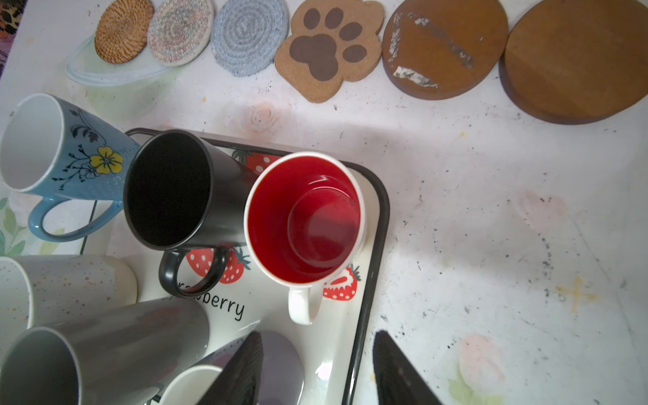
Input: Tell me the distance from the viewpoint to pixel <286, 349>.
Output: About 0.209 m.
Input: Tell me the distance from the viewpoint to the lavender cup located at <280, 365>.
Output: About 0.187 m.
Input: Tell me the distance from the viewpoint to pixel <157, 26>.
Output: About 0.316 m.
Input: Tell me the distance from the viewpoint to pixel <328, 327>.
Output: About 0.216 m.
